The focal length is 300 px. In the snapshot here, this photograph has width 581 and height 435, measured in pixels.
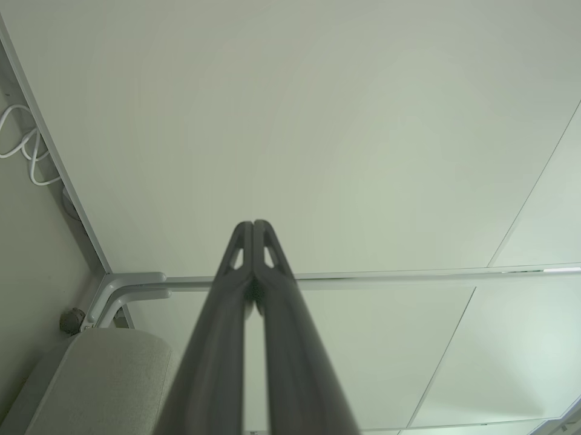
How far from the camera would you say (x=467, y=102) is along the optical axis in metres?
0.66

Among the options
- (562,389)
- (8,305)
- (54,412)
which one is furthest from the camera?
(562,389)

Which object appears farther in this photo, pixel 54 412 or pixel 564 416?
pixel 564 416

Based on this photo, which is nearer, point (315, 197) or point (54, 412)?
point (54, 412)

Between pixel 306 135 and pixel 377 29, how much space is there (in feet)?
0.79

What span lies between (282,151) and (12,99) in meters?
0.62

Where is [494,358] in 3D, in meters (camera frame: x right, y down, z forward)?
(0.821, 0.571, 1.258)

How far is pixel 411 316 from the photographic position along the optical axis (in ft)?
3.49

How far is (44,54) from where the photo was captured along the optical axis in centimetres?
50.5

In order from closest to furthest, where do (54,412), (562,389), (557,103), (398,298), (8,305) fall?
(54,412) < (8,305) < (557,103) < (398,298) < (562,389)

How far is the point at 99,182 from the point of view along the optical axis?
0.68 m

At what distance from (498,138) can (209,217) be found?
725mm

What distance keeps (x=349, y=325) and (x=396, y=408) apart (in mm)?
746

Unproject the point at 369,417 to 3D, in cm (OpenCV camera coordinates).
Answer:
(39.5, 100.6, 152.8)

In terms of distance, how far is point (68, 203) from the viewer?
0.77 metres

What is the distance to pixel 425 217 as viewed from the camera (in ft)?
2.75

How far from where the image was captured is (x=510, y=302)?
1.04 meters

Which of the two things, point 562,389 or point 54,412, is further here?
point 562,389

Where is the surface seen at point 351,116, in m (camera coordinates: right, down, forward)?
(0.132, -0.221, 0.651)

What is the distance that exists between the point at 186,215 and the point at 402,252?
24.81 inches

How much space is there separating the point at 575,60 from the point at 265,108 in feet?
2.11

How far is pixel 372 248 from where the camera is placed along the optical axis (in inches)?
34.96

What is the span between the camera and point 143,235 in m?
0.79
